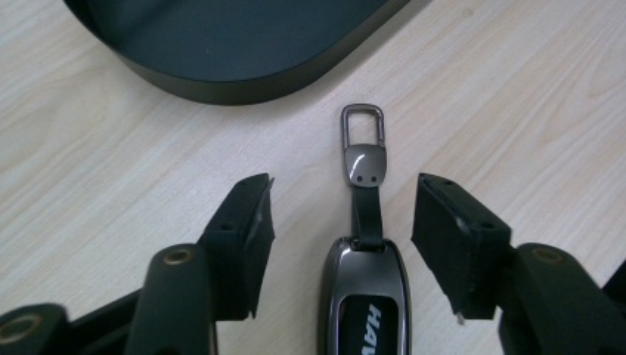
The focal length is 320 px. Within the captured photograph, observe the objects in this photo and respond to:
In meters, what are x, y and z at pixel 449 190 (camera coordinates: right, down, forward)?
(0.038, 0.003, 0.090)

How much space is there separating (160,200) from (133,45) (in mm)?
79

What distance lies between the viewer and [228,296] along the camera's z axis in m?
0.075

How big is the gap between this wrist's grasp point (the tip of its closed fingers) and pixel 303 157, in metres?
0.052

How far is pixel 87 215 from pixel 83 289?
33 millimetres

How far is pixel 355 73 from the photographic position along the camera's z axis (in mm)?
168

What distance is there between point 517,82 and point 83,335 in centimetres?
21.1

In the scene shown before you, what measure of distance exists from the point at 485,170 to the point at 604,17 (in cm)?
12.1

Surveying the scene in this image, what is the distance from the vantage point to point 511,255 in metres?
0.071

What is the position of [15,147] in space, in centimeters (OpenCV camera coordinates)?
(-13.9, -1.4, 14.9)

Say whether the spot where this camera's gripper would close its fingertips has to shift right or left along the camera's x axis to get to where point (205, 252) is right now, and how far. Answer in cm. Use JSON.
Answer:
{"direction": "left", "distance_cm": 3.3}

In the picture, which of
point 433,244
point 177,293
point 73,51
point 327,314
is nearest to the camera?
point 177,293

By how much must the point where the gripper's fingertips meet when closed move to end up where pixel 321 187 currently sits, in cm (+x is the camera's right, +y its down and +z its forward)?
(-0.6, -0.3, 4.6)

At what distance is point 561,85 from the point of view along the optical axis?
177mm

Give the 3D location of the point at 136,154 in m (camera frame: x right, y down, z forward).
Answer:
(-0.085, -0.011, 0.153)

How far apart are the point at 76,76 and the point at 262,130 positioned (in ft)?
0.310

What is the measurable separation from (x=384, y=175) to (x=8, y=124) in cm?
17.9

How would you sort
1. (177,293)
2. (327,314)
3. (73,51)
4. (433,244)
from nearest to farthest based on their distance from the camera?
(177,293) → (433,244) → (327,314) → (73,51)

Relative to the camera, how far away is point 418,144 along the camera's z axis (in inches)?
6.53

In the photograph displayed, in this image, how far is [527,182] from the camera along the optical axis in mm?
168

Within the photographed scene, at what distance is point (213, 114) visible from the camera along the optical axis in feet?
0.522

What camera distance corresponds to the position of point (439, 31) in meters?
0.175

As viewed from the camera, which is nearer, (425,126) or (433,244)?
(433,244)

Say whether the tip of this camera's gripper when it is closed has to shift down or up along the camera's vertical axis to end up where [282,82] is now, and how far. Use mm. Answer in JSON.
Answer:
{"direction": "up", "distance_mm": 50}

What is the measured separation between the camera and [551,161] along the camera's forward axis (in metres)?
0.171

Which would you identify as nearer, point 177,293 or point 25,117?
point 177,293
